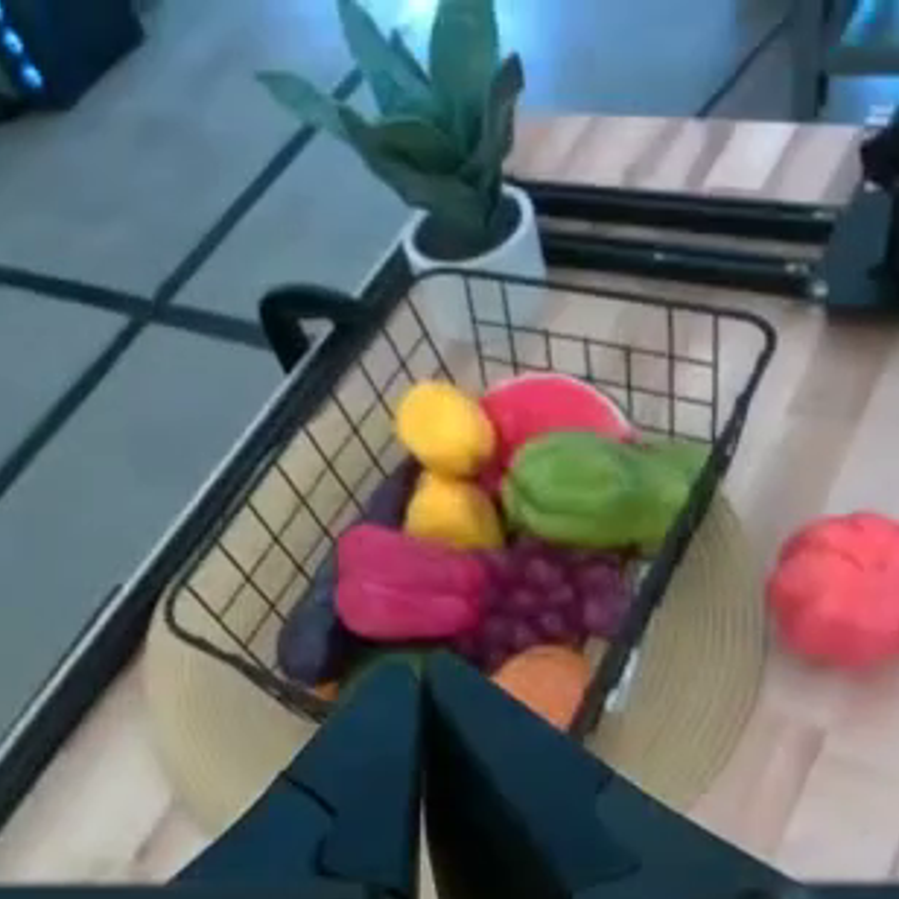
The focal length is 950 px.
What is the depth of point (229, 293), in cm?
235.1
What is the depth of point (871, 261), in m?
0.60
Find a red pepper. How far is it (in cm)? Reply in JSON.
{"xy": [410, 593], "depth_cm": 48.8}
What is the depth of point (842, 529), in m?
0.46
